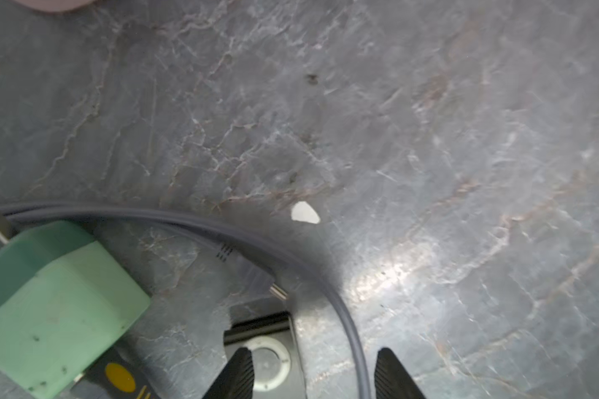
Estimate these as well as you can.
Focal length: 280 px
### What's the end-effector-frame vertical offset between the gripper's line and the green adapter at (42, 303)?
up: 2.1 centimeters

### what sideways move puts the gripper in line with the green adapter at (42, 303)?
left: 8.5 centimeters

